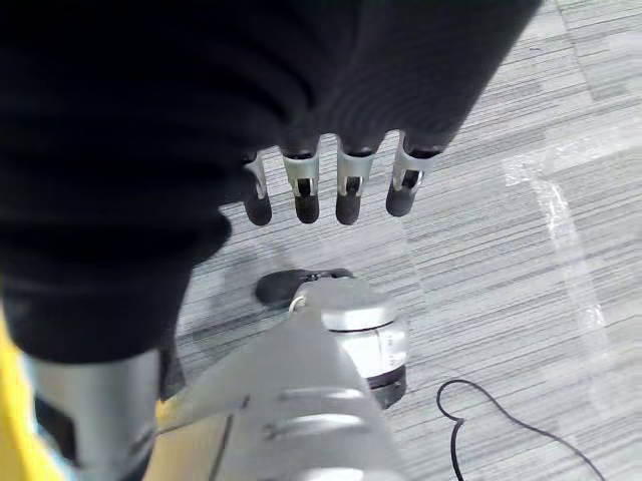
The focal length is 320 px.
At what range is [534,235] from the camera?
23.40 inches

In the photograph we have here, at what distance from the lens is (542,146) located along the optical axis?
0.599 meters

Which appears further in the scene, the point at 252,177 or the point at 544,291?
the point at 544,291

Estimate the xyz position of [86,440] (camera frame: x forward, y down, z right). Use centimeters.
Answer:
(6.5, 3.8, -4.5)

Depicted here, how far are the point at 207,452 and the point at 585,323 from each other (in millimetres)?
730

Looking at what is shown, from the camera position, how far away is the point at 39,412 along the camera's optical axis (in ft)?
0.210

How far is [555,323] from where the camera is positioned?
59.0cm

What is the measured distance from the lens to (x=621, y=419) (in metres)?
0.580

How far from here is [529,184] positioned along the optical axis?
23.49 inches

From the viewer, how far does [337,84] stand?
7.4 centimetres

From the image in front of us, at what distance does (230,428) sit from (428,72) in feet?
0.456

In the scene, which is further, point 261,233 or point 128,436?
point 261,233

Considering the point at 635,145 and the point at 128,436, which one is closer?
the point at 128,436

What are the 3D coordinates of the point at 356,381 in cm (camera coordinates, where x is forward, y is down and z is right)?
(16.3, 6.5, 2.6)

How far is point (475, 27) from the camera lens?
6.4 cm

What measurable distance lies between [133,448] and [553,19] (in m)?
0.905

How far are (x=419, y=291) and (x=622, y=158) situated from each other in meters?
0.466
